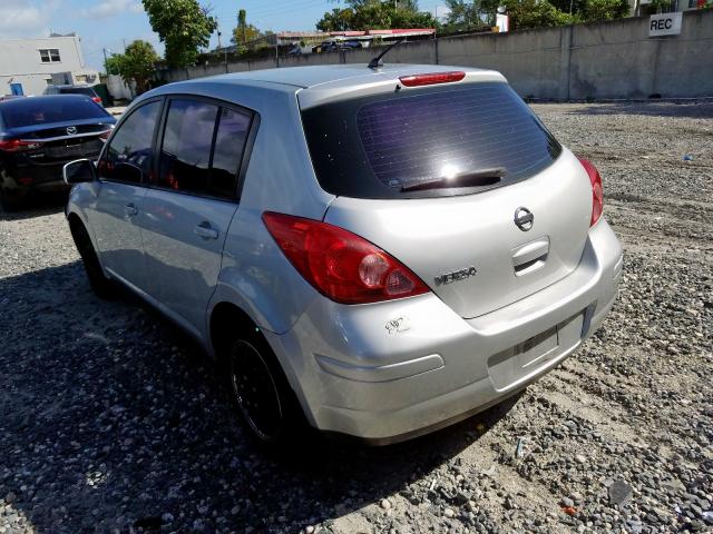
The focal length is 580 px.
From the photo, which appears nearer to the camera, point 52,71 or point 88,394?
point 88,394

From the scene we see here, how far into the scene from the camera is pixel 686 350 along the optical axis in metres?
3.54

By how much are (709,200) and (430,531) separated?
582 centimetres

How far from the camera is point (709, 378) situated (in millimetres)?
3250

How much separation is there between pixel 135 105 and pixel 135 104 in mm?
21

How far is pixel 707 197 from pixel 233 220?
6113 millimetres

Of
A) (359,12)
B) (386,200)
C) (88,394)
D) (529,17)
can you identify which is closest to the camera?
(386,200)

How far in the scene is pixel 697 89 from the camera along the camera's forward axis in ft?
61.5

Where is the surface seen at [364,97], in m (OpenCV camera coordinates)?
(0.04, -0.75, 2.55)

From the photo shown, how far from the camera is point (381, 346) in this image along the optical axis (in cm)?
212

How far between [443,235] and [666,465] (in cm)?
153

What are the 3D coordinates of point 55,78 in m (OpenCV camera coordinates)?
(-32.19, -20.17, 61.75)

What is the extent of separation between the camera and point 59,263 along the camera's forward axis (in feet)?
21.1

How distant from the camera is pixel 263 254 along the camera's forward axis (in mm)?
2465

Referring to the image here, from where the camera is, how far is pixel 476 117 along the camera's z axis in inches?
110

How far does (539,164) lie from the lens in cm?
284

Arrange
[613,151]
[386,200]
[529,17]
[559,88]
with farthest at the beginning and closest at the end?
[529,17] → [559,88] → [613,151] → [386,200]

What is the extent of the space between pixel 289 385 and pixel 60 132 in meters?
7.78

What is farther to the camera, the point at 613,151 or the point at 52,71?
the point at 52,71

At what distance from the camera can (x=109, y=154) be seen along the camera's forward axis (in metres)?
4.32

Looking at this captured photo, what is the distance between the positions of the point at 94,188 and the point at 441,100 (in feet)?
9.76

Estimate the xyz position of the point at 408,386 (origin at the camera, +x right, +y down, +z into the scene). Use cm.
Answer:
(20, 45, 218)

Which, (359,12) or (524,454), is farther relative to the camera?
(359,12)
